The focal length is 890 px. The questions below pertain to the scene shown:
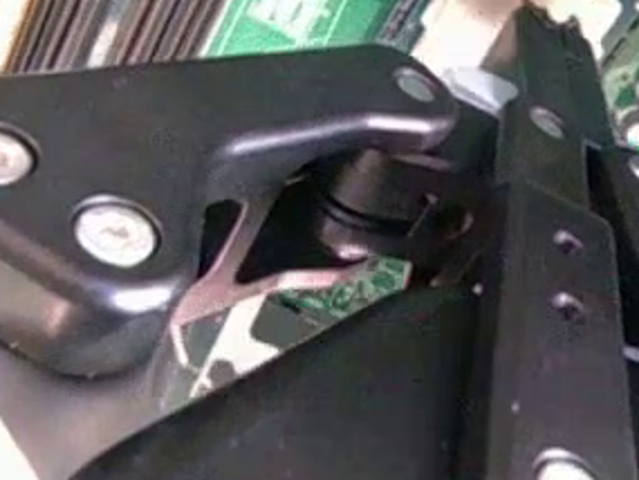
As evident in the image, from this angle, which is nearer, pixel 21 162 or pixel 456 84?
pixel 21 162

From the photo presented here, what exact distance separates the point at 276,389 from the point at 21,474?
1.9cm

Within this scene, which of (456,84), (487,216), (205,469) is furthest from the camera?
(456,84)

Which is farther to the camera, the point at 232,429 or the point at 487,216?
the point at 487,216

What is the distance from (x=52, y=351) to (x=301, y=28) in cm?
11.5

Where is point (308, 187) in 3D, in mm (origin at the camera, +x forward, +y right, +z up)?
(114, -1, 7)

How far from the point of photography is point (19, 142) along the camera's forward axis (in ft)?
0.264

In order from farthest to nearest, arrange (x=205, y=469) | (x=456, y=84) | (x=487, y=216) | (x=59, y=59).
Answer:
(x=59, y=59)
(x=456, y=84)
(x=487, y=216)
(x=205, y=469)

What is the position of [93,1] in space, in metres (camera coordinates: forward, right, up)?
(0.174, -0.043, 0.046)

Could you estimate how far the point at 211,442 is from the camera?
0.219 ft

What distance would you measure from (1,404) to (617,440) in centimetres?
4.8

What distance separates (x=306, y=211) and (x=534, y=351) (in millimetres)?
45

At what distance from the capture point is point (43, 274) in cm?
7.2

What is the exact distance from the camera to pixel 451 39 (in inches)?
6.58

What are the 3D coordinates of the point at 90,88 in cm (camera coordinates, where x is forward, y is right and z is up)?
(8.9, -2.2, 1.5)

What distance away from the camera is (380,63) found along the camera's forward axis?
0.112 metres

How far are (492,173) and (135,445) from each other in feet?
0.192

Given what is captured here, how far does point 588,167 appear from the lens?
11.9 cm

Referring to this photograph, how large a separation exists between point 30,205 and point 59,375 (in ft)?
0.046

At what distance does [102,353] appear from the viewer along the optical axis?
0.076 metres

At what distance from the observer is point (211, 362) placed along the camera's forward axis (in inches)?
8.04

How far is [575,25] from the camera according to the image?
0.152 meters

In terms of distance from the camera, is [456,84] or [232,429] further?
[456,84]
